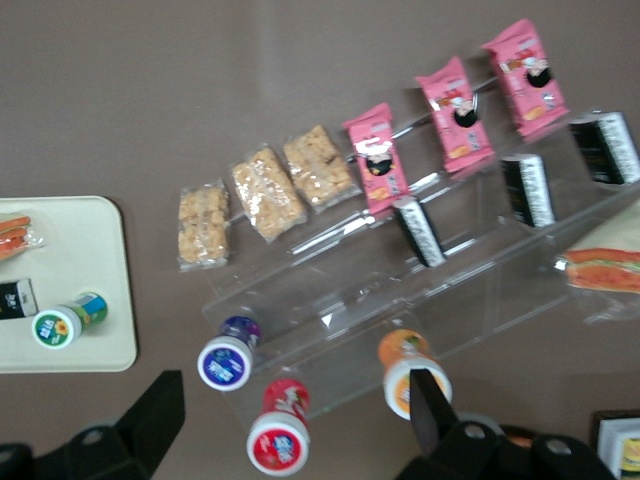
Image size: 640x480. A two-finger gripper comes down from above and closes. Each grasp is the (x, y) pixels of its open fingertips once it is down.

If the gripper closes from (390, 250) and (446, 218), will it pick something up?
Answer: Yes

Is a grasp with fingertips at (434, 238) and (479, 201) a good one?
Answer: No

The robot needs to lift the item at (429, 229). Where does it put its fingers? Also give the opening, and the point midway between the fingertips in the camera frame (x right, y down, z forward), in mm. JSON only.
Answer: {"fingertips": [[394, 240], [436, 219]], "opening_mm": 51, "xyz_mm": [101, -12, 429]}

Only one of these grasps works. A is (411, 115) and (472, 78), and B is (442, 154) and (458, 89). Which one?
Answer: A

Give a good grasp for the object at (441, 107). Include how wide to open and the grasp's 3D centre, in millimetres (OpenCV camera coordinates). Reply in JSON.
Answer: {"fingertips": [[420, 138], [481, 110]], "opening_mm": 82, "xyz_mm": [158, -145, 480]}

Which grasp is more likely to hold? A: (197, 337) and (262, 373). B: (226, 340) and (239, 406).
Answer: A

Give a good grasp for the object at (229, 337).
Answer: [[200, 338], [261, 370]]

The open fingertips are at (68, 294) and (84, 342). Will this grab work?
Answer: Yes

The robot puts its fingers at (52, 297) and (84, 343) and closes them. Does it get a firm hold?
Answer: Yes

